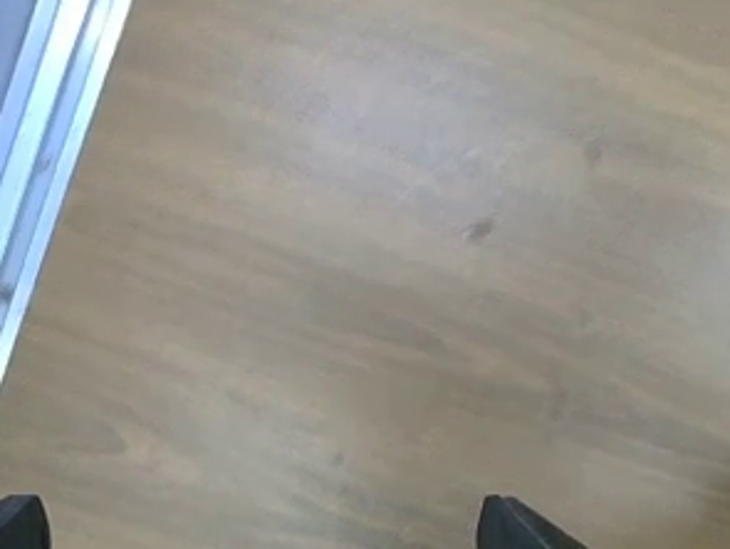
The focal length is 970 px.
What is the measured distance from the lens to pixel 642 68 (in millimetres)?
352

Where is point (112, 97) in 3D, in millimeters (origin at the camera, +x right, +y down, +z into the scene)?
(-92, -64, 357)

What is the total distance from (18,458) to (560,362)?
20.8cm

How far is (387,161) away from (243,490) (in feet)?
0.435

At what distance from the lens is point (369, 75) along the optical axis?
35.4 centimetres

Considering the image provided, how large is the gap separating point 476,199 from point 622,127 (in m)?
0.056

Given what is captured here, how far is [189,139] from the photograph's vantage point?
1.170 ft

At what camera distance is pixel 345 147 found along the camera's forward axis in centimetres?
35.5

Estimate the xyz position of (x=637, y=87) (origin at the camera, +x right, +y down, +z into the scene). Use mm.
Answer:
(94, -64, 352)

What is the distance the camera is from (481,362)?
1.168 feet

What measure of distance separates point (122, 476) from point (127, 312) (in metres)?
0.063

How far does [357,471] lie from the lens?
35.8cm

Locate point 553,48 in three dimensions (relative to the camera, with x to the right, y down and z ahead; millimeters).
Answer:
(65, -77, 353)

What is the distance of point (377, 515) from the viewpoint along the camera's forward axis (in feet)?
1.177

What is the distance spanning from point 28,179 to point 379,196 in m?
0.133

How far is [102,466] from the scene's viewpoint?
0.361 m

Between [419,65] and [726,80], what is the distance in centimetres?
10.5

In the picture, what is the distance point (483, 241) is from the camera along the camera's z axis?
0.355 meters
